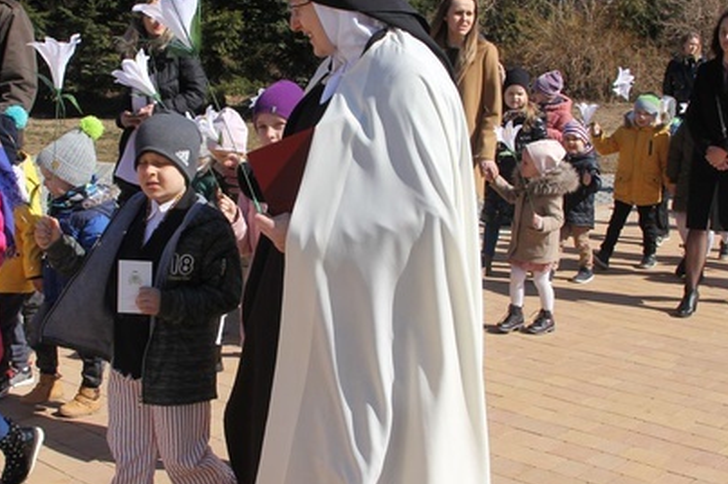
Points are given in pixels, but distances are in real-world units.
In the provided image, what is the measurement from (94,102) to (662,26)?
14.8 meters

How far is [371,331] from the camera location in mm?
2903

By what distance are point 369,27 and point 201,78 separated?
3038mm

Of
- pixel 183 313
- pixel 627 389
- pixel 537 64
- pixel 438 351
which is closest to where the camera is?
pixel 438 351

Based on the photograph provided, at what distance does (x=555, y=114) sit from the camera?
8.60 meters

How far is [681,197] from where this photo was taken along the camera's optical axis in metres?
8.90

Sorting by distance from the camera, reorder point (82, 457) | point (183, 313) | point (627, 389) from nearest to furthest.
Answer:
point (183, 313)
point (82, 457)
point (627, 389)

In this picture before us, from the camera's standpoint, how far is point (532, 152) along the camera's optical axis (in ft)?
23.3

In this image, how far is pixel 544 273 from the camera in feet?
23.7

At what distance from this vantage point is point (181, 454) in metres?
3.80

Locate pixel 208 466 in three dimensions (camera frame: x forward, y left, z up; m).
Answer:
(3.87, 0.56, -0.81)

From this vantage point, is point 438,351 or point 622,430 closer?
point 438,351

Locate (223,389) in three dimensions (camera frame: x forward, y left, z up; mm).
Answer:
(5904, 774, -806)

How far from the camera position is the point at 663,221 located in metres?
10.1

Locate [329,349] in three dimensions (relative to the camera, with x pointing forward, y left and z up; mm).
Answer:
(2907, 93, -289)

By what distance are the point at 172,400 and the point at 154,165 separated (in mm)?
815

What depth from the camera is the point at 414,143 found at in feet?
9.52

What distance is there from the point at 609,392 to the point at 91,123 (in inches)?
133

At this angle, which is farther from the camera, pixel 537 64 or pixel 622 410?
pixel 537 64

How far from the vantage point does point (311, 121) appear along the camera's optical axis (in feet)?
10.7

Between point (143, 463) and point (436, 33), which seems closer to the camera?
point (143, 463)

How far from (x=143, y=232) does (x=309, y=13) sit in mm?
1087

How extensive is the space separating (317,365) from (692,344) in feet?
15.6
